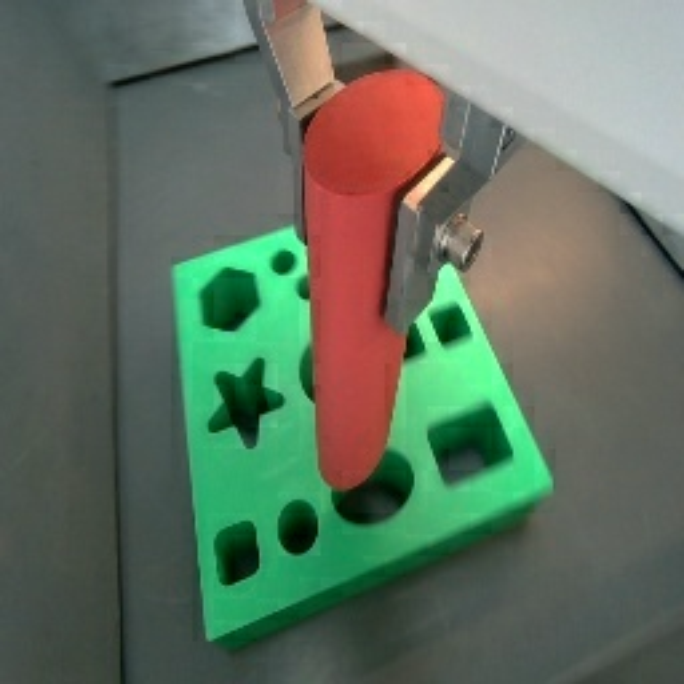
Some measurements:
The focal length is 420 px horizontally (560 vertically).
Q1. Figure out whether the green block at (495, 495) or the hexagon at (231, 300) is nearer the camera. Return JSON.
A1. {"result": "green block"}

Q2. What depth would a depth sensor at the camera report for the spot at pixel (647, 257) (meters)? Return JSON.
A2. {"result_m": 0.415}

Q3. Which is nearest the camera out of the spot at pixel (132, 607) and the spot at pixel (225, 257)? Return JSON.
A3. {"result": "spot at pixel (132, 607)"}

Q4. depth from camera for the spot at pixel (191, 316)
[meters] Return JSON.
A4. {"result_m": 0.339}

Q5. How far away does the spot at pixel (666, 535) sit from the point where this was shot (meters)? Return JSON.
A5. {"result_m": 0.305}

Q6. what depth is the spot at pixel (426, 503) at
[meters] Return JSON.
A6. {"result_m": 0.270}

